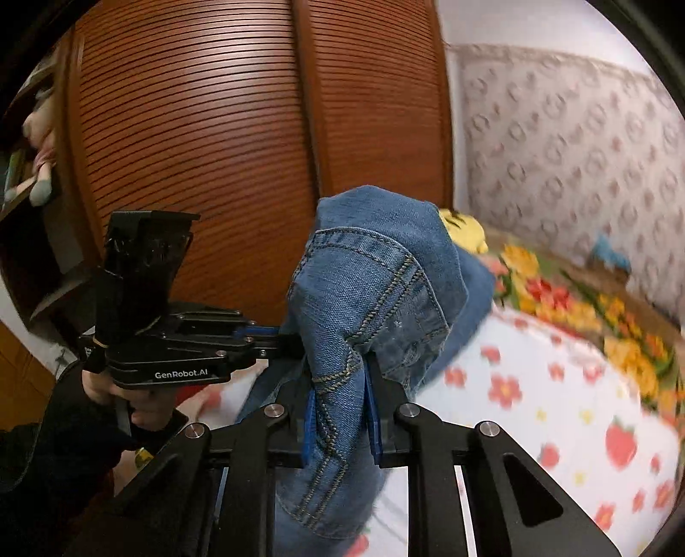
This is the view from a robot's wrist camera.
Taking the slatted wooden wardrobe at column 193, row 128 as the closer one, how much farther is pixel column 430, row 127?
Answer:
348 millimeters
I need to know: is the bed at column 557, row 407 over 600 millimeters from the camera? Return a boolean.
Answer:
false
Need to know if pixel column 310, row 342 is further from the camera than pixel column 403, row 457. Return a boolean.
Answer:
true
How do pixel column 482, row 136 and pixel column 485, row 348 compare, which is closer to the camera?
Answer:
pixel column 485, row 348
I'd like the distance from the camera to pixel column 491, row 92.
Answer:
1288 millimeters
